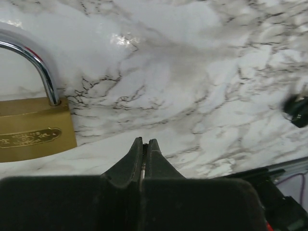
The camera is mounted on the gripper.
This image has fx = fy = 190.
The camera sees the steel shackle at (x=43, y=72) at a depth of 12.2 centimetres.
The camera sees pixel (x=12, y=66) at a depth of 12.1 centimetres.
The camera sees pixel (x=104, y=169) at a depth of 23.5 centimetres.
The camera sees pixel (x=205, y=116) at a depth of 23.8 centimetres.
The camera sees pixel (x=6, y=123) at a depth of 12.9 centimetres.
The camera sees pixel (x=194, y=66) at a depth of 17.7 centimetres.
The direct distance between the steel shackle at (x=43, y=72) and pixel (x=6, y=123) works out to 4.6 centimetres.
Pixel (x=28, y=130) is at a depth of 13.7 centimetres.
